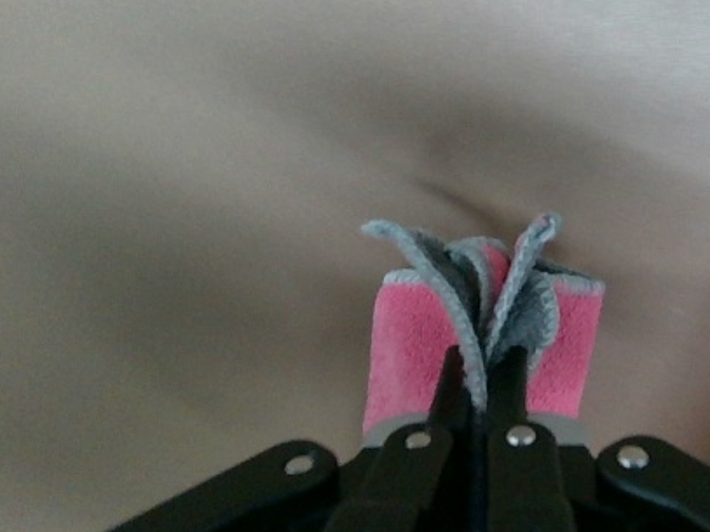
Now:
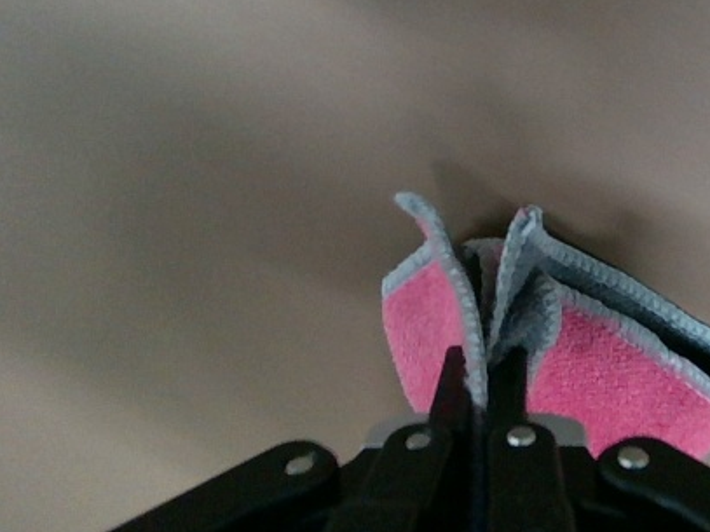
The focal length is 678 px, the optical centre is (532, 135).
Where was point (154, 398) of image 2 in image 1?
out of view
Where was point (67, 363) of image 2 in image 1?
out of view
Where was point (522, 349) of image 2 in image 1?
on the gripper
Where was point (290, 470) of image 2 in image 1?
on the gripper
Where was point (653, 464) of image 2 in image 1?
on the gripper
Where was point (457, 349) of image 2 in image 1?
on the gripper
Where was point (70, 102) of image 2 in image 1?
out of view
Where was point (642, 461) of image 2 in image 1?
on the gripper
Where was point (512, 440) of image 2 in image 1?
on the gripper
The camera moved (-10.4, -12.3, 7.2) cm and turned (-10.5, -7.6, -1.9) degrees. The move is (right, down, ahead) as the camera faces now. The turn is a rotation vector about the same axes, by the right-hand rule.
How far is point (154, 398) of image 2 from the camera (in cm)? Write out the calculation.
Match in image 1: out of view, so can't triangulate
Depth ≈ 22.6 cm
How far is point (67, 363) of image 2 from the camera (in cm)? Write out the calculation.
Match in image 1: out of view, so can't triangulate
Depth ≈ 22.8 cm
